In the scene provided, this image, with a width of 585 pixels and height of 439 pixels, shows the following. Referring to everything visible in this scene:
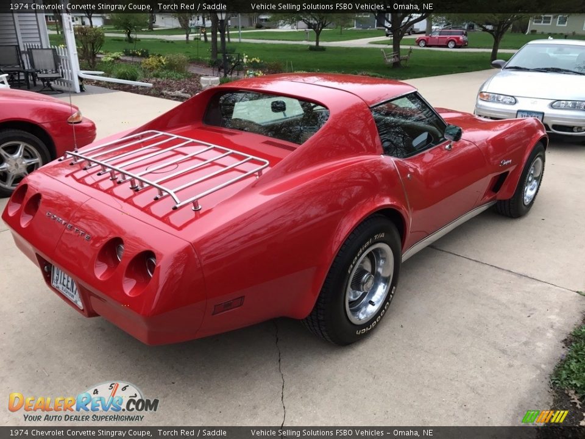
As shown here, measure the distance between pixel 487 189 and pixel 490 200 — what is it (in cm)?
24

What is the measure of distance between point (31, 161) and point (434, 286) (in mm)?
4060

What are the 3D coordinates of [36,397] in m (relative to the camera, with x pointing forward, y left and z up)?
(2.38, 1.29, -0.90)

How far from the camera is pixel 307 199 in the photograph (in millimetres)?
2283

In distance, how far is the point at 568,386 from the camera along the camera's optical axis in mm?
2473

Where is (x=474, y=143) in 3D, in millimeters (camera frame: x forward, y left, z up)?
(3602, -1385, 578)

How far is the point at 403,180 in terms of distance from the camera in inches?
112

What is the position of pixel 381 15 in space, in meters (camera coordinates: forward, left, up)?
(19.88, -3.73, 8.57)

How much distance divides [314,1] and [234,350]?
18.5 metres

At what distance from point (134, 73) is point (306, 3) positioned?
32.8ft

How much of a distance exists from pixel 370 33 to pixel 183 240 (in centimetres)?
5466

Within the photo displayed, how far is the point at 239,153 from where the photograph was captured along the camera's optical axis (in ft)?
8.51

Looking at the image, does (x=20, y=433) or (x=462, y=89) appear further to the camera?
(x=462, y=89)

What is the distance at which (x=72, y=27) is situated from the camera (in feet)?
36.1

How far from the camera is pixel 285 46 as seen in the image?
103 ft

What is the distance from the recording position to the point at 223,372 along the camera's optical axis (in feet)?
8.40

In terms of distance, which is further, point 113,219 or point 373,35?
point 373,35

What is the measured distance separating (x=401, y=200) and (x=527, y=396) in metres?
1.22

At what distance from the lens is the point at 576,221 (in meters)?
4.58

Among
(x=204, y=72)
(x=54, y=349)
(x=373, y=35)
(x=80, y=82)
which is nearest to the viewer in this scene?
(x=54, y=349)

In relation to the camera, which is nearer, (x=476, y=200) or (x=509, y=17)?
(x=476, y=200)

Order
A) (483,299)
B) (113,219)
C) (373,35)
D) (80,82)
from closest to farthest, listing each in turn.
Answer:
1. (113,219)
2. (483,299)
3. (80,82)
4. (373,35)

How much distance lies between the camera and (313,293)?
236cm
